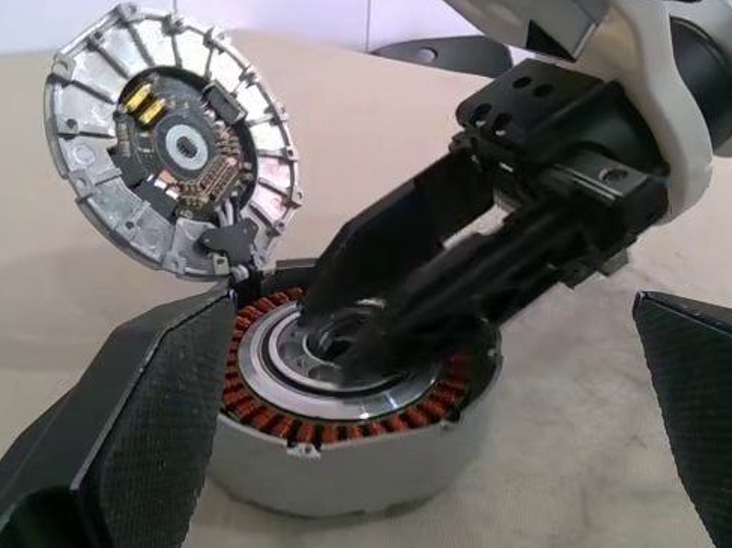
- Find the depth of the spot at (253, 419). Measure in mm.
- The camera is separated from the spot at (253, 419) by 147 millimeters.
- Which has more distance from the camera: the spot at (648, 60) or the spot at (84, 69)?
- Given the spot at (84, 69) and the spot at (648, 60), the farther one from the lens is the spot at (84, 69).
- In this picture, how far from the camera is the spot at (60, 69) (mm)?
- The distance between the camera and the spot at (60, 69) comes out to 153 millimeters.
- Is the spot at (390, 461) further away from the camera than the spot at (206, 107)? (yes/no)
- No
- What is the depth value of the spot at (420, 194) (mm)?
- The depth of the spot at (420, 194) is 179 millimeters.
